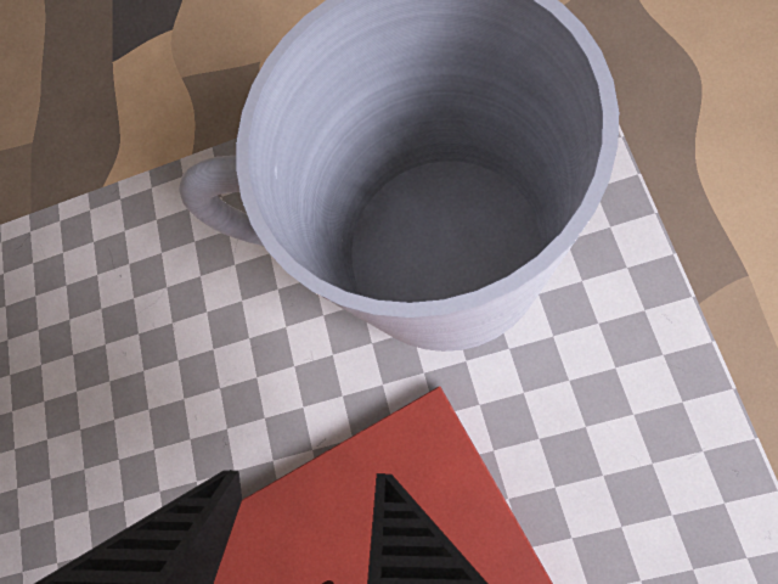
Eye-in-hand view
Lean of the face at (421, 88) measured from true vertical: 0 deg
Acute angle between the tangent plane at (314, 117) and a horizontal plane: 90 deg
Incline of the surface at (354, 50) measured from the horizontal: 90 deg
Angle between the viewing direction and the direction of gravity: 16 deg
